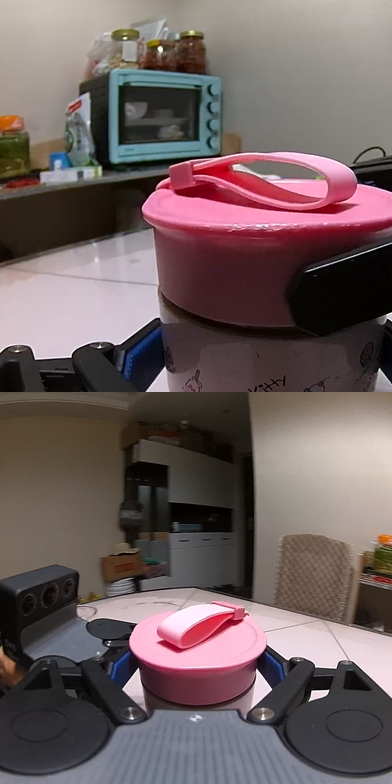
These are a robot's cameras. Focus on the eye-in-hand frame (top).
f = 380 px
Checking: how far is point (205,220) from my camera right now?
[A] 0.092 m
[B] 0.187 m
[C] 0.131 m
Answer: A
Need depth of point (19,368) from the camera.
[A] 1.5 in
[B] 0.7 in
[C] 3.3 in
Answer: C
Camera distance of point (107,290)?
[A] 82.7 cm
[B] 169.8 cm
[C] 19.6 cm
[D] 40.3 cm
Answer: D
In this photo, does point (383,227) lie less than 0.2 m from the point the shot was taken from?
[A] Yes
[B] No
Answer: A
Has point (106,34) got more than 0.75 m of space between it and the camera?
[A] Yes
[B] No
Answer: A
